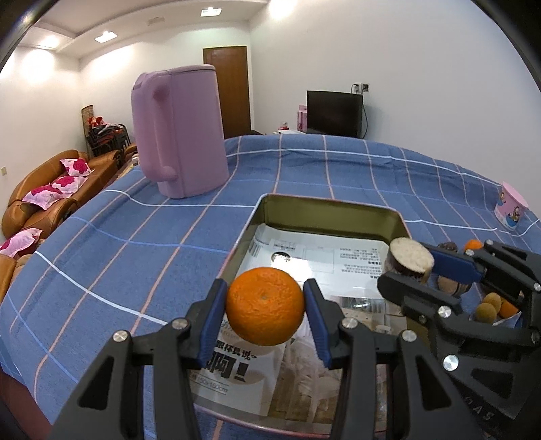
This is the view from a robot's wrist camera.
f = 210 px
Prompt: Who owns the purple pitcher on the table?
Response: Can't tell from the photo.

Prompt: Estimate the distance that separates the pink kettle located at (179, 132) and the blue checked tablecloth located at (135, 237).
Response: Approx. 6.4 inches.

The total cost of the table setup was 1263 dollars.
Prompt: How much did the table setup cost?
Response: The table setup cost 1263 dollars.

Prompt: Give me the depth of the pink kettle located at (179, 132).
Response: Approx. 10.3 inches.

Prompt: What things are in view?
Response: Robot gripper, orange fruit, bin, purple pitcher, striped tablecloth, pink cup, black screen, brown seats, cushions, door.

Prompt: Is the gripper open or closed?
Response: The gripper is closed around a round orange object.

